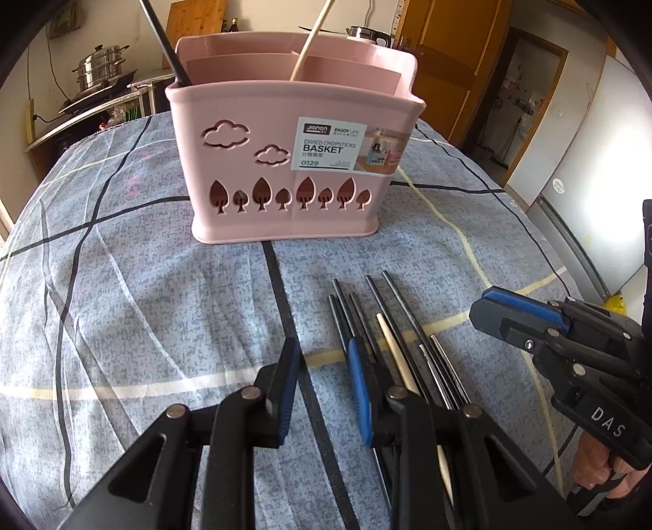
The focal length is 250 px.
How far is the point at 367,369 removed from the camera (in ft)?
0.31

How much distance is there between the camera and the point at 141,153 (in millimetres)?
224

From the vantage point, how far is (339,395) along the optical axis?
11.9 centimetres

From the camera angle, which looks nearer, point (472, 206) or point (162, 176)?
point (162, 176)

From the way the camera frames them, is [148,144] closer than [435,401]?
No

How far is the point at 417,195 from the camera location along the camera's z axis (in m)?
0.24

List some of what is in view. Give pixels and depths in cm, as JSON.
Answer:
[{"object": "sticker", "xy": [346, 145], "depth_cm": 12.8}]

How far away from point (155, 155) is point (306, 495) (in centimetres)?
33.5

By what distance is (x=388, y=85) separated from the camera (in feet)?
0.42

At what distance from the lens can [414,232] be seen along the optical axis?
0.20 metres

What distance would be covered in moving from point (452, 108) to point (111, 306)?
72.79 inches

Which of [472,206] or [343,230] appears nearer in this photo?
[343,230]

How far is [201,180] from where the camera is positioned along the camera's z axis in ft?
0.42

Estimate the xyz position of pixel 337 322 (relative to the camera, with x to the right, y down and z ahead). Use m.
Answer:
(0.008, 0.024, 0.142)

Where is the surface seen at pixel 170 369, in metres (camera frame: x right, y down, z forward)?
(-0.080, 0.047, 0.108)

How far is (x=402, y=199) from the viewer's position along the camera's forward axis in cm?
22.9

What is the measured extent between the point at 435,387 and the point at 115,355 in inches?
7.41

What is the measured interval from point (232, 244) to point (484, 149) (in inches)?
145.44
